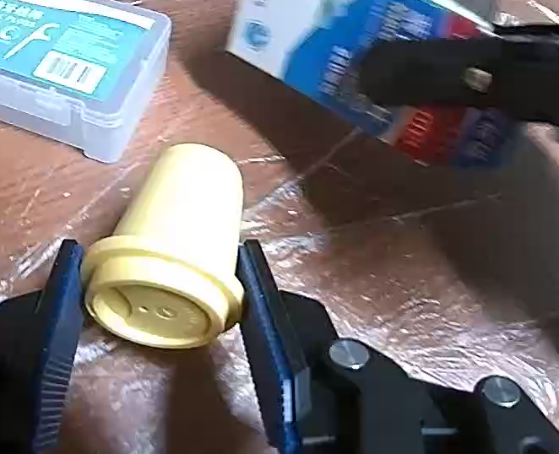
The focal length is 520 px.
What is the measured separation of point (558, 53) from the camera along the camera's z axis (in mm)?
95

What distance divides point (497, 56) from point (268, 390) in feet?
0.28

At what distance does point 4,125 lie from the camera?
6.19 inches

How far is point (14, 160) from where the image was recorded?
15.2cm

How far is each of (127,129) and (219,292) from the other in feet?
0.26

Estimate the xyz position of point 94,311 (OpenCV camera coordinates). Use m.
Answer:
(-0.040, 0.020, 0.109)

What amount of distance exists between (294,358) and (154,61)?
119 millimetres

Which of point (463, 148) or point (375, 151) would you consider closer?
point (463, 148)

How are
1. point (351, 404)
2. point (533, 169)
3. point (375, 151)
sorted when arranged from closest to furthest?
point (351, 404) < point (375, 151) < point (533, 169)

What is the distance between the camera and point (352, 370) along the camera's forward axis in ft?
0.27

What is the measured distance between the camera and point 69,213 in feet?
0.49

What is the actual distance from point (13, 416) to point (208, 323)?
49mm

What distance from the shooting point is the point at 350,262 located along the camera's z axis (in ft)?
0.56

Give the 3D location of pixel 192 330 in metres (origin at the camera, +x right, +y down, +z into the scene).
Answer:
(-0.018, 0.023, 0.113)

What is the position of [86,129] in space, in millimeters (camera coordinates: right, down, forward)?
(-58, -29, 147)

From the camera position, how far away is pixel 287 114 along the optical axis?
0.19m

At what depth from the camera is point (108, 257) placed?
100mm

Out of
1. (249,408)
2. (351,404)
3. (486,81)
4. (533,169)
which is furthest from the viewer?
(533,169)

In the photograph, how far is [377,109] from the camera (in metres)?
0.15

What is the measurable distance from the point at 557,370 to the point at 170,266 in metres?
0.15

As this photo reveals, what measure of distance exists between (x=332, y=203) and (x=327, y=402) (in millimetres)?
105

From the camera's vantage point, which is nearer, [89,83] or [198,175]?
[198,175]

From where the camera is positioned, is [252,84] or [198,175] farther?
[252,84]
